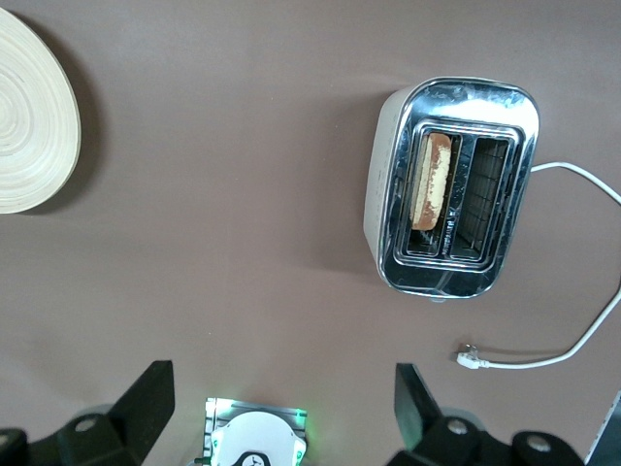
Query: Estimate the extra distance from the camera to the point at <112, 278> compared with the point at <468, 108>. Give it in cm. Return JSON.
Result: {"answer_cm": 26.3}
Query: Estimate the extra distance from the camera to the point at <576, 270> compared with the point at <328, 20>. Give it in cm. Return JSON.
Result: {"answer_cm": 10.8}
Query: Pick the nearer of the point at <548, 269> and the point at <28, 73>. Return JSON.
Result: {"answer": "point at <28, 73>"}
Query: Looking at this photo, what's the depth of the point at <195, 260>? Give it in cm. Return JSON.
Result: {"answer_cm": 64.1}
Query: Give an estimate of the distance between the point at <576, 270> and the point at <468, 108>. Give it in cm. Return JSON.
Result: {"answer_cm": 42.9}
Query: How far are the point at <548, 269> and the point at <195, 260> from each other? Give it in cm. Return JSON.
Result: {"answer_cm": 60.4}
